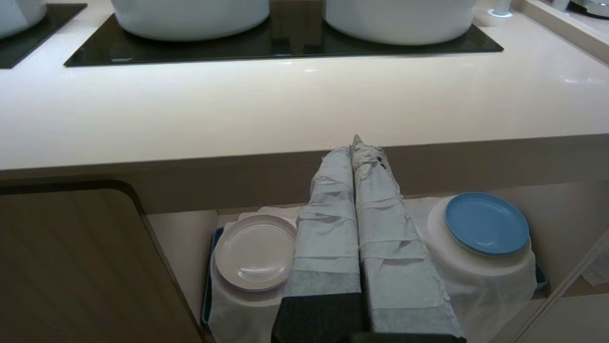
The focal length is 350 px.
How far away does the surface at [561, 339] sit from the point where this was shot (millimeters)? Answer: Somewhere near 986 mm.
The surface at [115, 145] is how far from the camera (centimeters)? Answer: Its depth is about 44.6 cm.
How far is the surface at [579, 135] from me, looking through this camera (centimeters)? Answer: The camera is 44.7 cm from the surface at [579, 135].
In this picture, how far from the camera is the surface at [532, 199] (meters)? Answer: 0.818 m or so.
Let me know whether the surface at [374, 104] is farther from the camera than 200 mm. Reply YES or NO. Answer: YES.
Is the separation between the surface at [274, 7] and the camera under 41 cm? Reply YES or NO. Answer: NO.
